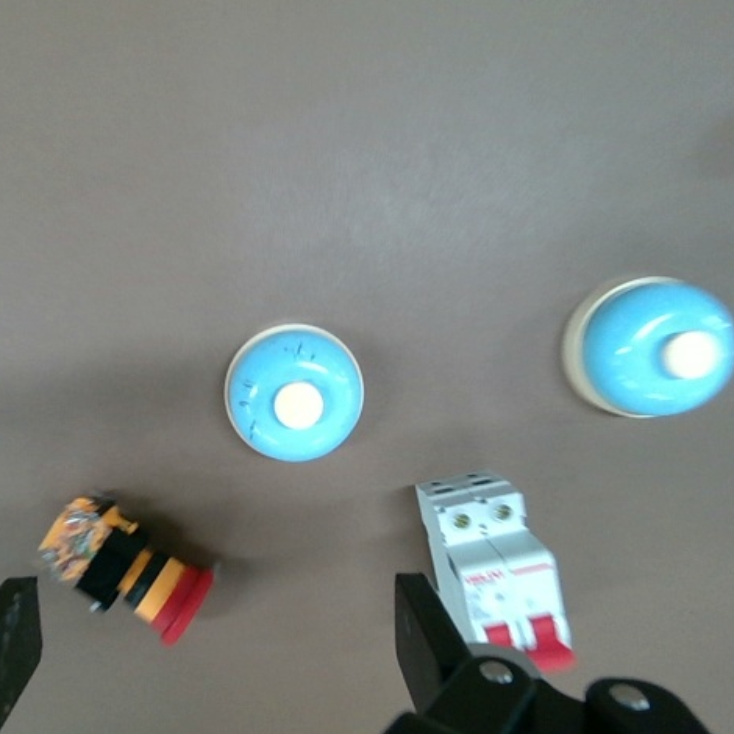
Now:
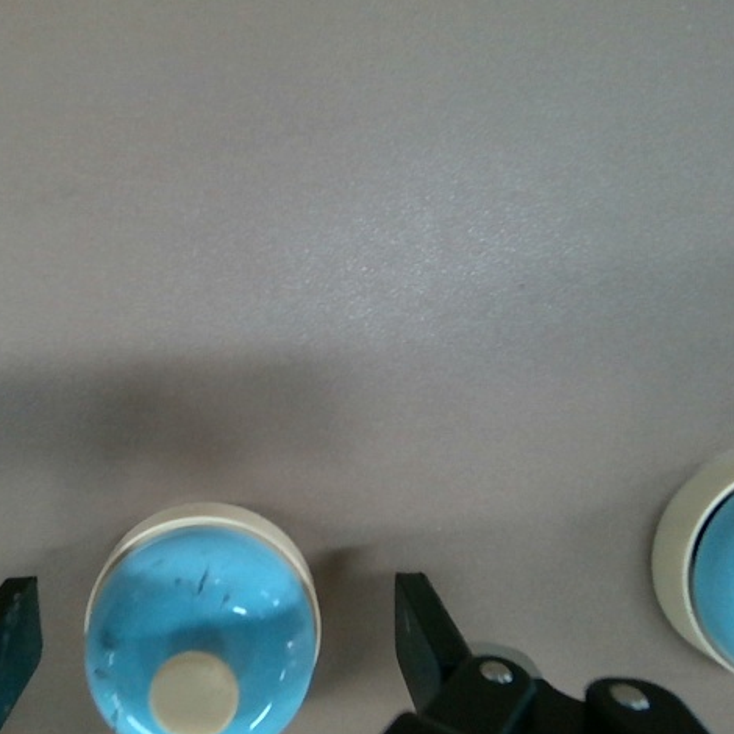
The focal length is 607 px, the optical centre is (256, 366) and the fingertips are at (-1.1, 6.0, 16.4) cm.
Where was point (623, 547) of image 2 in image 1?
[544, 342]
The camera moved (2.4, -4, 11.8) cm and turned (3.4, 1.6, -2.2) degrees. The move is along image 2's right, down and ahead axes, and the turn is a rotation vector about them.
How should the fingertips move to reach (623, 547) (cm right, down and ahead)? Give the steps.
In image 1: (544, 342)
Lens distortion: small
Without the rotation = (544, 342) rotated by (-3.4, -1.6, 2.2) degrees = (523, 389)
Parallax in y = 389 - 547 = -158 px
Pixels from centre = 389 - 366 = 23 px
Depth = (focal length * move down - pixels from centre * move ahead) / parallax = (607 * (-4) - 23 * 11.8) / (-158) = (-2428 - 271.4) / (-158) = -2699.4 / (-158) = 17.1 cm
Right of the camera ~ 10.5 cm
Down from the camera ~ 5.2 cm
From the fingertips = (right, down, depth) - fingertips = (10.5, 5.2, 17.1) - (-1.1, 6.0, 16.4) = (11.6, -0.8, 0.7) cm
Is that point where the fingertips would close? no
